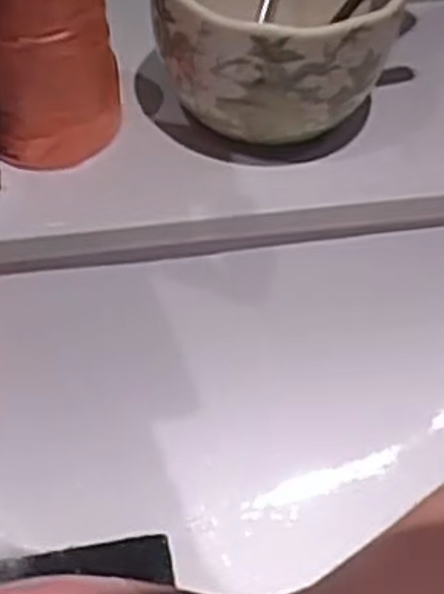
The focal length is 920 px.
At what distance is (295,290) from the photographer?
1.464ft

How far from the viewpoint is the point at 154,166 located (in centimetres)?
43.3

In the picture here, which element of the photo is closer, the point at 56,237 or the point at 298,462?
the point at 56,237

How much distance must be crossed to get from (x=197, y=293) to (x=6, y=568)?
154 mm

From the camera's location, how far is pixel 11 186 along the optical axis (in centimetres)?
41.2

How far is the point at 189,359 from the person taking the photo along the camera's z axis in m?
0.44

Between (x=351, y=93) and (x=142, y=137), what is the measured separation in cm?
10.1

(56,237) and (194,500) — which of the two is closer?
(56,237)

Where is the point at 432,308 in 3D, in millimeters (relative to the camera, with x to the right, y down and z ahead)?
(102, 6, 458)

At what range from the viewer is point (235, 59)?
0.38 metres

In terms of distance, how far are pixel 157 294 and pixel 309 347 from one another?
0.266 feet

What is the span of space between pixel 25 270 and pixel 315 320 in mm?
143

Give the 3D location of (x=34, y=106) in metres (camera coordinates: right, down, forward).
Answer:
(-0.082, -0.083, 0.399)

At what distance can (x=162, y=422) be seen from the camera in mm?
444

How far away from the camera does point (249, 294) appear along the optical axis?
442mm

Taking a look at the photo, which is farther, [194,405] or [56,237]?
[194,405]

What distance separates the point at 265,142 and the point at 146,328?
0.338ft

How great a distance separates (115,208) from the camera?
409mm

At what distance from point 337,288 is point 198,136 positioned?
0.325 ft

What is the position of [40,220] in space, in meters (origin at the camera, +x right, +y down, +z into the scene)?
(-0.079, -0.033, 0.396)

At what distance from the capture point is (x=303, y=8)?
1.531ft
